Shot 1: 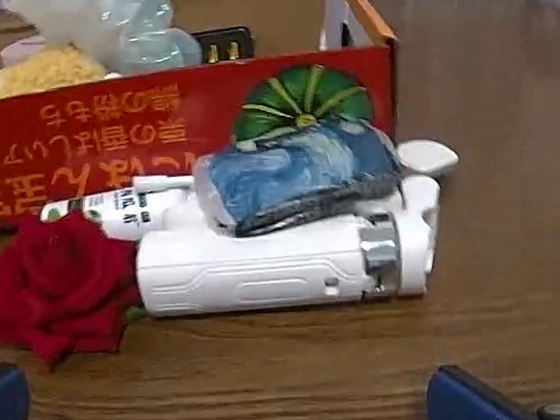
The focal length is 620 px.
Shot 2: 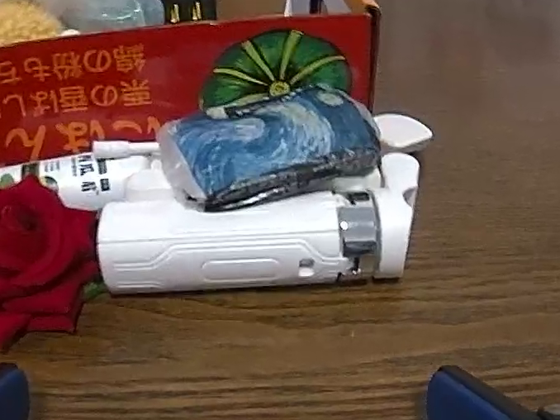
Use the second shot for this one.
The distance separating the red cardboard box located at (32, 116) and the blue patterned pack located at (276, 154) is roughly 105 mm.
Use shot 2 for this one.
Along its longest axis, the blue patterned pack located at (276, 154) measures 72 mm.
